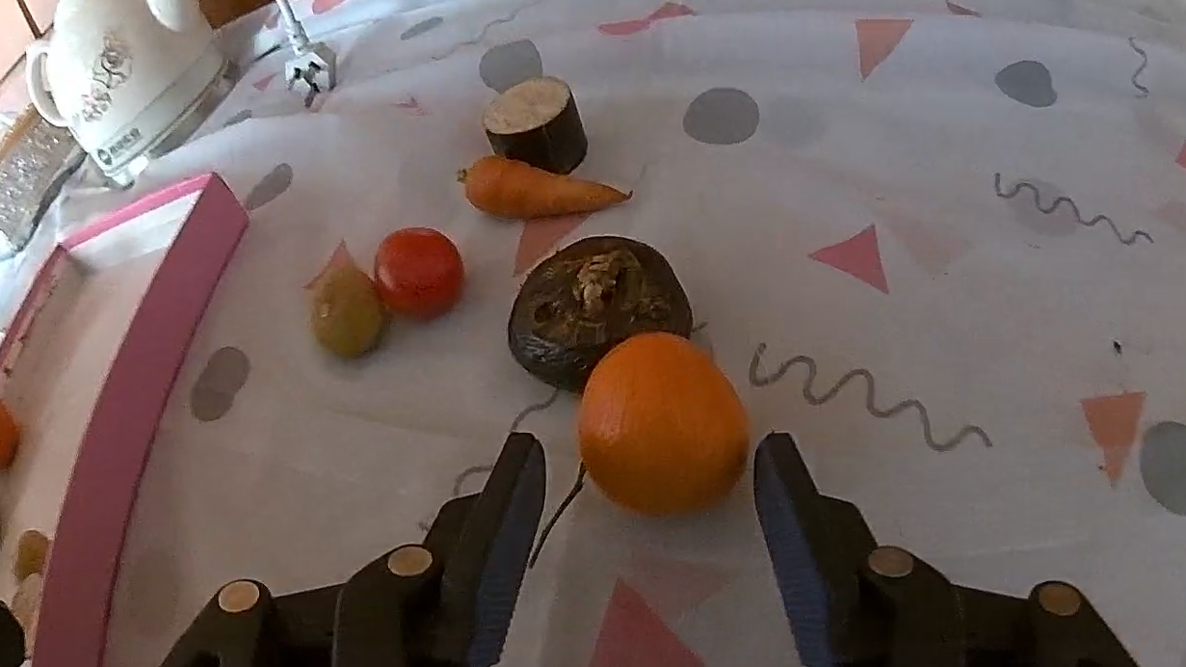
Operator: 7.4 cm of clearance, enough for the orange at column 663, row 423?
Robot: Yep.
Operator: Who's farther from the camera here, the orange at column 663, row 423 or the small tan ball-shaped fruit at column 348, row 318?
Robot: The small tan ball-shaped fruit is farther.
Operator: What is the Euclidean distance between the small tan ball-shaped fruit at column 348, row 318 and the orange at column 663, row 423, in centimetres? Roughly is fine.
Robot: Roughly 11 cm.
